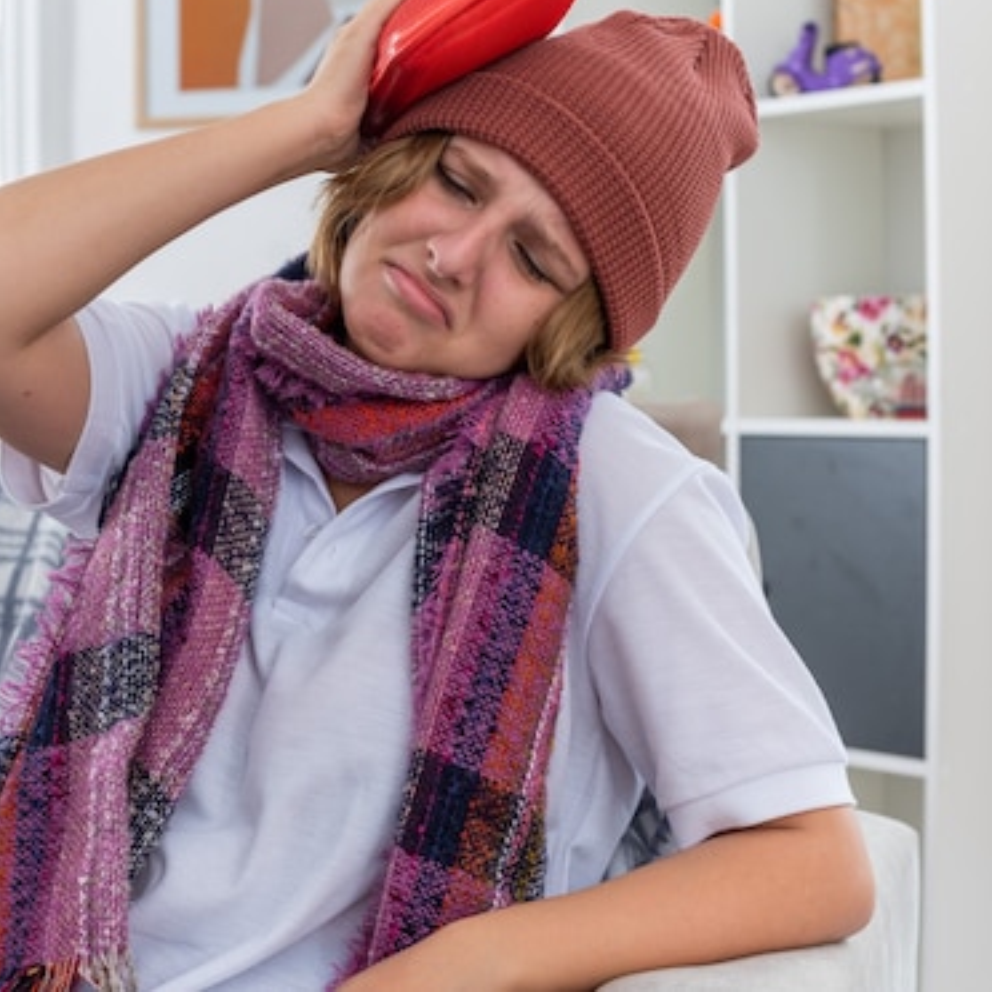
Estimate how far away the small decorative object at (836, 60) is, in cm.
245.9
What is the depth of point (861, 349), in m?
2.39
